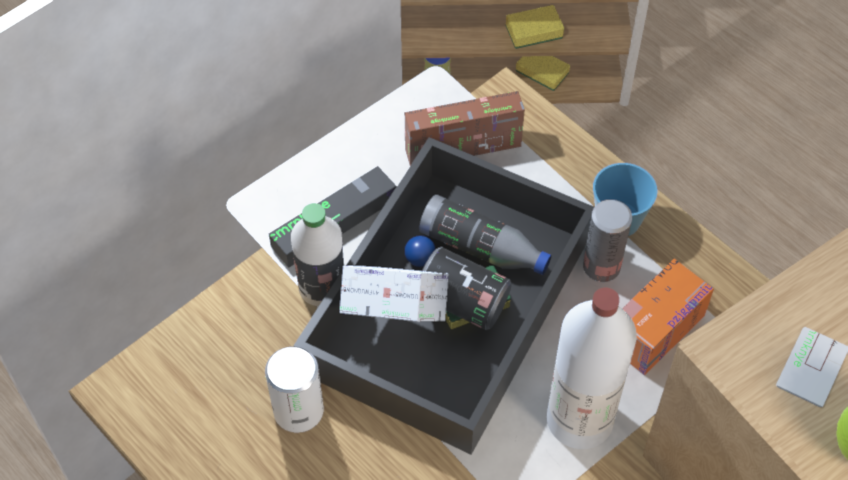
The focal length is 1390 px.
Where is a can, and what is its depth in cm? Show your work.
Position in the image: (607, 240)
Opposite edges: (588, 237), (625, 244)
Size in pixels = √((625 - 588)² + (244 - 237)²) = 38 px
True size ≈ 5.0 cm
Distance = focal length × true size / size in pixels = 1390 × 5.0 / 38 = 182.9 cm
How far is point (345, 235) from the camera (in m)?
1.98
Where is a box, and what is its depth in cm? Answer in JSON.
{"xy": [666, 313], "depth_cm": 182.2}
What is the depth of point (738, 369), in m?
1.53
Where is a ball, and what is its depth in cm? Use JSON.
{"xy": [419, 250], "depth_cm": 191.3}
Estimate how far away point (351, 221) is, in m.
1.97
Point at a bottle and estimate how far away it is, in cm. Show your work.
Position in the image: (481, 236)
Opposite edges: (424, 211), (548, 265)
Size in pixels = √((548 - 424)² + (265 - 211)²) = 135 px
True size ≈ 18.8 cm
Distance = focal length × true size / size in pixels = 1390 × 18.8 / 135 = 193.6 cm
